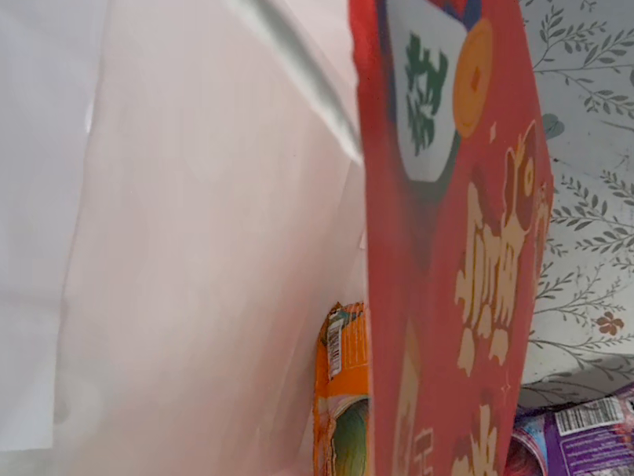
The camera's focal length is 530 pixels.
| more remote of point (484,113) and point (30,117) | point (30,117) |
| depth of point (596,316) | 13in |
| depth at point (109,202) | 7in |
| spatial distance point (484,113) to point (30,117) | 5in |
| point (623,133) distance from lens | 14in |
